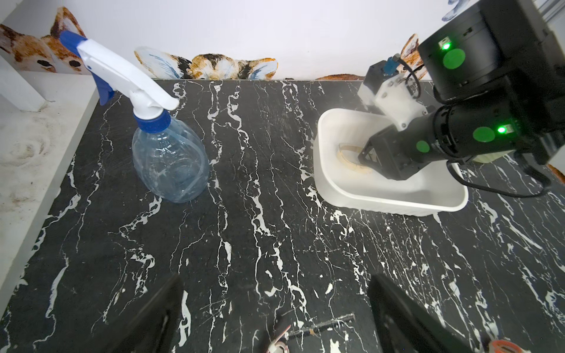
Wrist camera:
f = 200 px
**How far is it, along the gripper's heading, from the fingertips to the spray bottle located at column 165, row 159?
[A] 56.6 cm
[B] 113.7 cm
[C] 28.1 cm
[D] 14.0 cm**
D

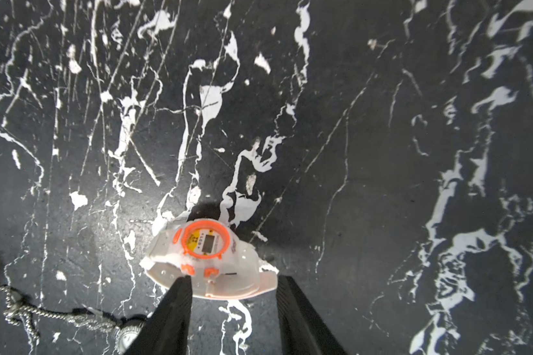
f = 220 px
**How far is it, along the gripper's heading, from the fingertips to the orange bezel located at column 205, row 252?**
1.5 cm

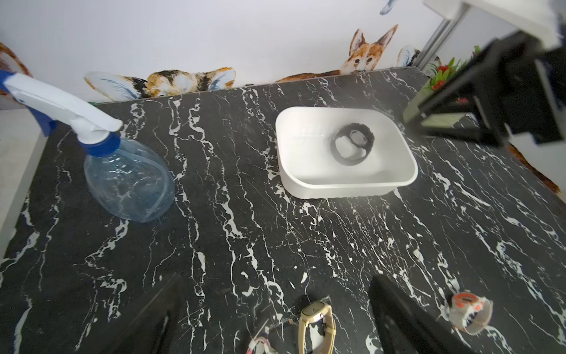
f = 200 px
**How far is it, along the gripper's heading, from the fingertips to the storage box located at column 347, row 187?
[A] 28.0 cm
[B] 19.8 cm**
B

